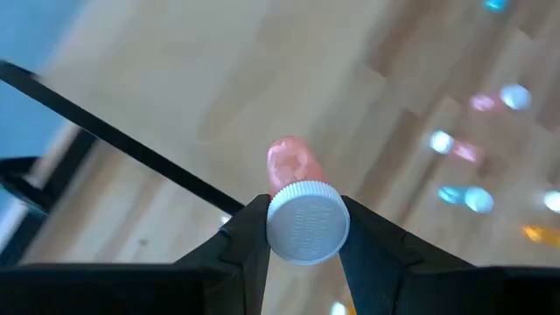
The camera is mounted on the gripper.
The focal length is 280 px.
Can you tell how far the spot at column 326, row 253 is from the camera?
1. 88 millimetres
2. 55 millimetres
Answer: 1.
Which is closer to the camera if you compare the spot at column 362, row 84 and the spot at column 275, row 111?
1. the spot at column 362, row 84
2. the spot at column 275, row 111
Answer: 2.
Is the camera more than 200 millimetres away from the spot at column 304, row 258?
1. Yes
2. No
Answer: 2.
